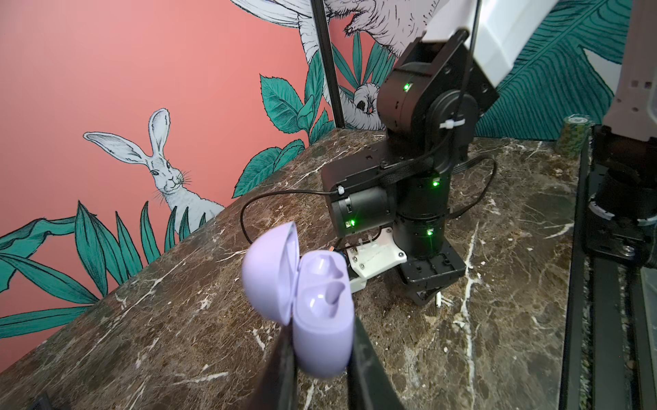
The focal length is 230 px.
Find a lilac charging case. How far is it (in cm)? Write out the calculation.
Position in the image: (286, 294)
Edges: (277, 322), (346, 269)
Apparent span = sqrt((346 - 277)^2 + (322 - 269)^2) = 87 px
Actual span: about 2.9 cm
Distance = focal length * actual span / apparent span = 230 * 2.9 / 87 = 7.7 cm
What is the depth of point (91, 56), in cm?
46.0
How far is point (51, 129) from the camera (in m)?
0.439
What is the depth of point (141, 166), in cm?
55.1
